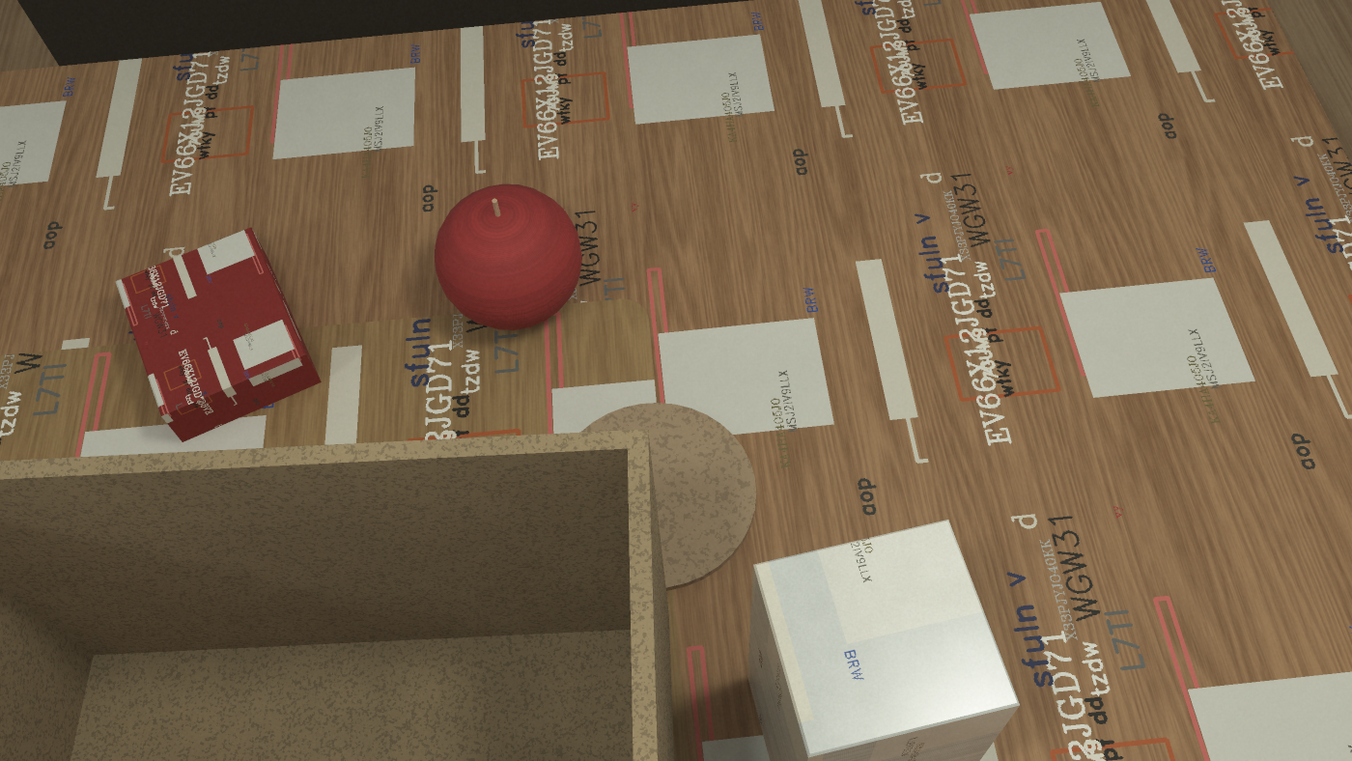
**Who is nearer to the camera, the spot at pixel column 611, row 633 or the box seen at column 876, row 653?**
the box seen at column 876, row 653

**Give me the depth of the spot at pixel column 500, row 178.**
approximately 66.9 centimeters

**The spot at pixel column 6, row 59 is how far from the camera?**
approximately 187.2 centimeters

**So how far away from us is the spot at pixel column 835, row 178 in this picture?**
approximately 66.0 centimeters

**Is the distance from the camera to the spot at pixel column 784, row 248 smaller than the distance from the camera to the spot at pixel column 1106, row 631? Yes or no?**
no

